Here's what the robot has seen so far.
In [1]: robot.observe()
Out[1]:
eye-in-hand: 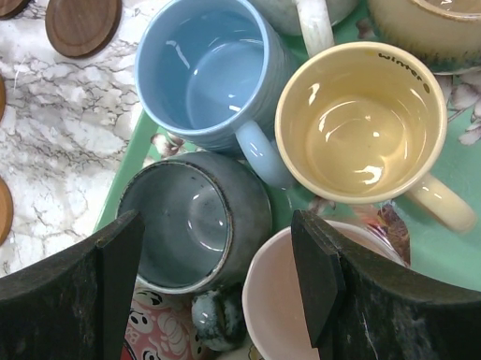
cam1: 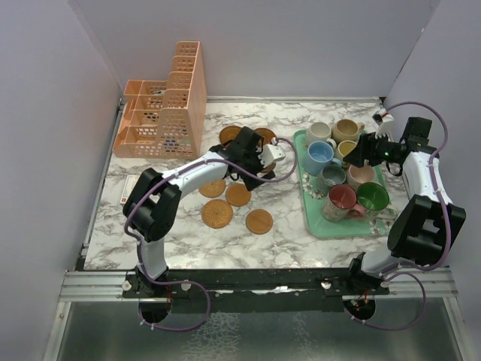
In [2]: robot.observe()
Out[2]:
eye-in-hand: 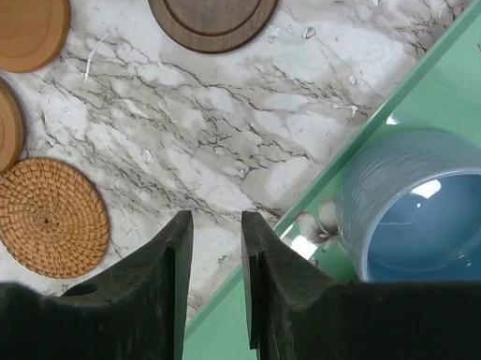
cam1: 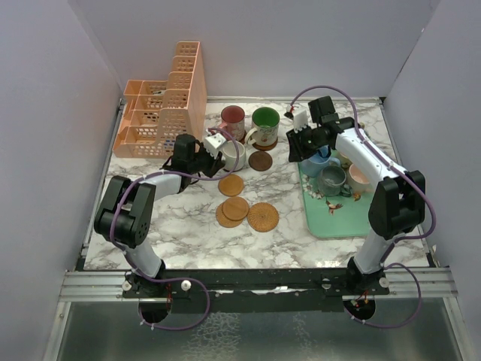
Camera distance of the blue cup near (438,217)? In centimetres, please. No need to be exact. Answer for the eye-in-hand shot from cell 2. 25 cm
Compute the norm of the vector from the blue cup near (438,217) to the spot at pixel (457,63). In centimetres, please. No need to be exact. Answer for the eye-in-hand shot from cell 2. 10 cm
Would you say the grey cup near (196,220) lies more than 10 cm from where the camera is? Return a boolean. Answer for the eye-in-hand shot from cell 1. true
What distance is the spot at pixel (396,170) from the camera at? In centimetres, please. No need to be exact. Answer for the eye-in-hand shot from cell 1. 26 cm
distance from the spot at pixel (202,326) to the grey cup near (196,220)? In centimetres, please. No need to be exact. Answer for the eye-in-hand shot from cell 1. 10 cm
